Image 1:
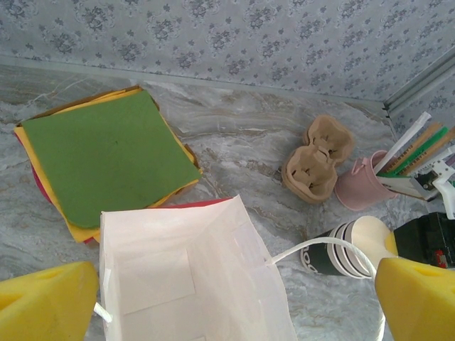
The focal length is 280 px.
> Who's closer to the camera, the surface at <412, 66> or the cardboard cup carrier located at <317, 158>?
the cardboard cup carrier located at <317, 158>
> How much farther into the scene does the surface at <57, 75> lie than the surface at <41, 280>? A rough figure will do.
approx. 445mm
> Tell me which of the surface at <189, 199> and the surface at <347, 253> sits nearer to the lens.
the surface at <347, 253>
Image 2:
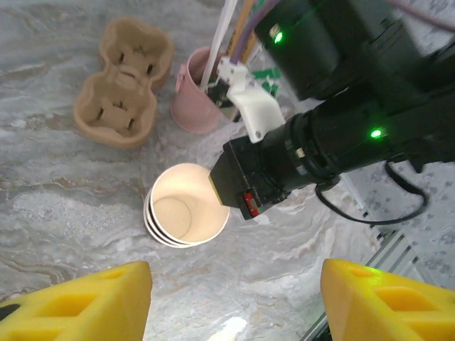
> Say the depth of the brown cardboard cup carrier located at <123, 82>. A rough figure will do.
approx. 412mm
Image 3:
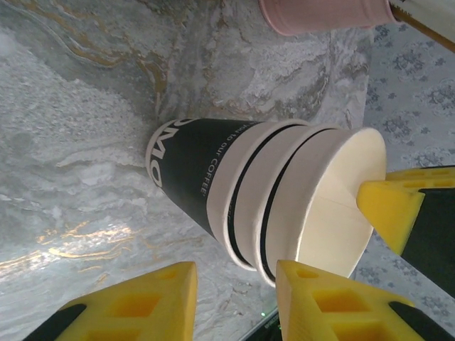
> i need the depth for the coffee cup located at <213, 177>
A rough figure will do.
approx. 137mm
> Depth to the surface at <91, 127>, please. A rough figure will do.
approx. 193mm
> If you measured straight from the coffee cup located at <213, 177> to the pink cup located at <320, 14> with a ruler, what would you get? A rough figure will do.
approx. 195mm
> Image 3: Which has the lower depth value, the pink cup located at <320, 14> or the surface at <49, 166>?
the surface at <49, 166>
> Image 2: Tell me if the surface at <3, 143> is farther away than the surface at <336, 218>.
no
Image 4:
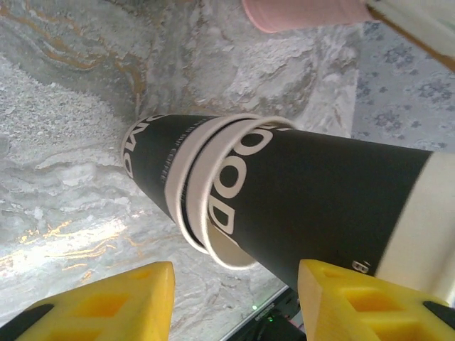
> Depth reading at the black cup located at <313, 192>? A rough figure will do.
approx. 101mm
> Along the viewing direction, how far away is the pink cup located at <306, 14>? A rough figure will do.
approx. 240mm
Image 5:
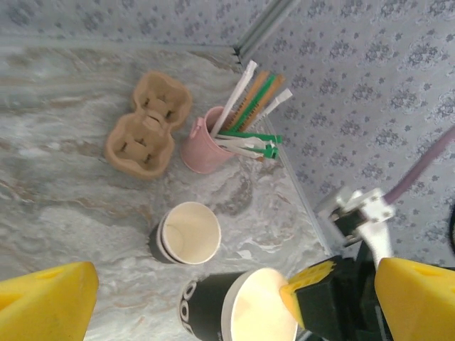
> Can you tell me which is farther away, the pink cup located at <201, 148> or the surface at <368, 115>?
the surface at <368, 115>
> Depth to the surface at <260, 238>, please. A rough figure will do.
approx. 613mm
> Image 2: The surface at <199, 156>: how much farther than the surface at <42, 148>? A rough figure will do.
approx. 101mm
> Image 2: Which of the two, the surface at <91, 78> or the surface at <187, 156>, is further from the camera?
the surface at <187, 156>
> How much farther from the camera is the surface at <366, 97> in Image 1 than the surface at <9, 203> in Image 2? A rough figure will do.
482mm
